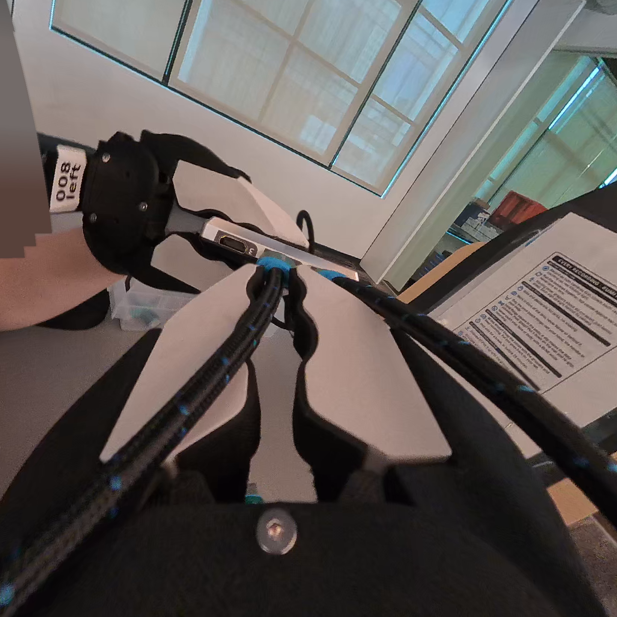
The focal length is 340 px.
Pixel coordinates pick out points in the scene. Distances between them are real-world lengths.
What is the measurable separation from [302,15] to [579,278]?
9.566ft

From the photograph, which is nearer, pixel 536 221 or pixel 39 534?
pixel 39 534

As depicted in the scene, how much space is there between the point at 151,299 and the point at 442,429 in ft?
1.519

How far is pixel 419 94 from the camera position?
3096 mm

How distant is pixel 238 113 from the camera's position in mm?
2656

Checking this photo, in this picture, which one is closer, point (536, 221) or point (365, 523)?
point (365, 523)

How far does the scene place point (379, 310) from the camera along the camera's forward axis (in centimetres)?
10.3

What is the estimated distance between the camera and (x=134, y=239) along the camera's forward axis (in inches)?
8.28

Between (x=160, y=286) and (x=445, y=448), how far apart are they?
0.196 meters

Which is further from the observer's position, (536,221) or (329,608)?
(536,221)

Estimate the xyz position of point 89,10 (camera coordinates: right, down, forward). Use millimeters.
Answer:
(-1386, -1887, 1962)

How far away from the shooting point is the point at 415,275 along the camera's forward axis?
410.6 centimetres

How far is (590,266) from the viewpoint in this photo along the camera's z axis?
441 millimetres

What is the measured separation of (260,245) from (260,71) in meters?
2.987

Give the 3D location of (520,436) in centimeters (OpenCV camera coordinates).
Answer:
(22.9, 13.7, 40.7)

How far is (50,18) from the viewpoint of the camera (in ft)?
6.166

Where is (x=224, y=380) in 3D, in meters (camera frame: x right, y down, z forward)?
(-0.019, 0.015, 0.076)

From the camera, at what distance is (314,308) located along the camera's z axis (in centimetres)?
10.4

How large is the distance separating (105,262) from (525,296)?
488mm

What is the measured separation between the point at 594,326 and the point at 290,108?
2.950m

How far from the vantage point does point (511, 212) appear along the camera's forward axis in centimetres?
382.2
